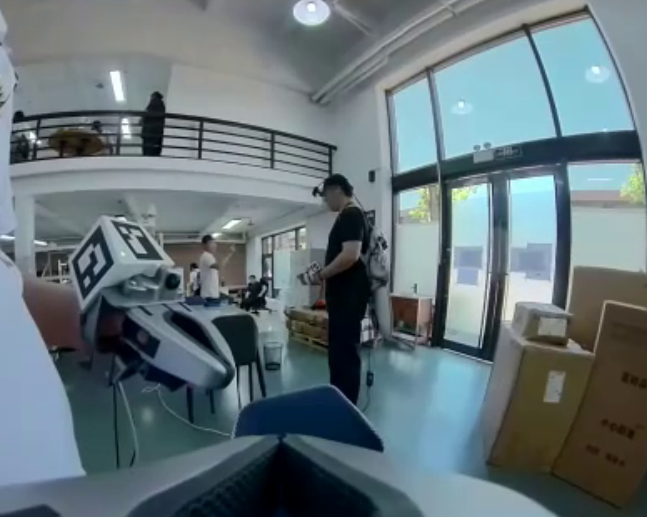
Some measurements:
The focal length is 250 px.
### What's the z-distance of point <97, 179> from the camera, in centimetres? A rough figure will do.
294

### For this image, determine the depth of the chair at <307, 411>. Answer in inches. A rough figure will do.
23

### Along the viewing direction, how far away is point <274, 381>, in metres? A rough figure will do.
2.34

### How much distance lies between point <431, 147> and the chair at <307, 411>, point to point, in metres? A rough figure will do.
4.36

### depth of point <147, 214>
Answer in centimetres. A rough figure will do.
345

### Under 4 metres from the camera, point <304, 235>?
No

